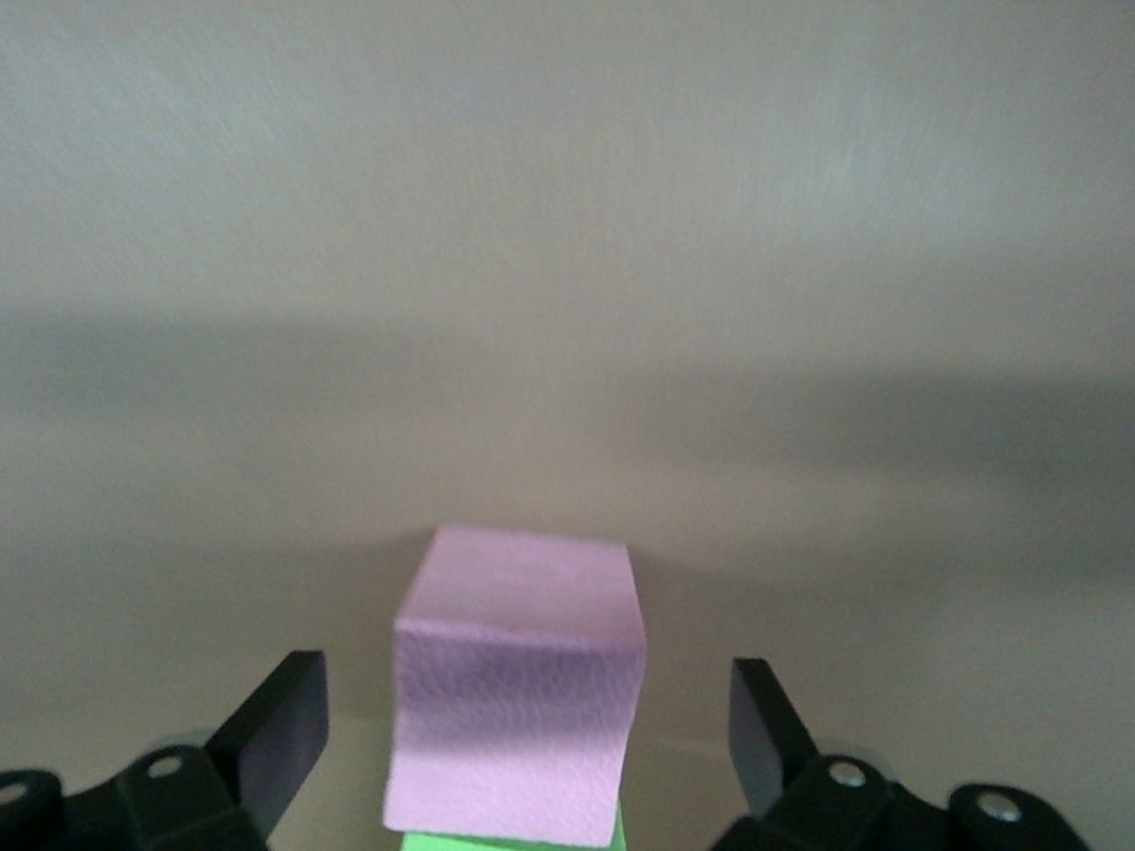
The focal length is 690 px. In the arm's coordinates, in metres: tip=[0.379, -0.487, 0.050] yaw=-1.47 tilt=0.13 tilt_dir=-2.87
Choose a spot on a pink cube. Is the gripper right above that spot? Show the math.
Pink cube: pixel (516, 681)
Going straight down, the gripper lands at: (529, 692)
Gap right in the picture ≈ -0.004 m
Gap up in the picture ≈ 0.004 m
Picture right, in the arm's axes = (cos(yaw), sin(yaw)) = (cos(-1.47), sin(-1.47)) = (0.101, -0.995)
Picture up, in the arm's axes = (-sin(yaw), cos(yaw)) = (0.995, 0.101)
Move = gap right × picture right + gap up × picture up = -0.004 × (0.101, -0.995) + 0.004 × (0.995, 0.101) = (0.004, 0.004) m
Target = tip + move = (0.379, -0.487) + (0.004, 0.004) = (0.383, -0.483) m
Distance to move = √(0.004² + 0.004²) = 0.006 m
Lined up (within 0.02 m)? 0.006 < 0.02, so yes
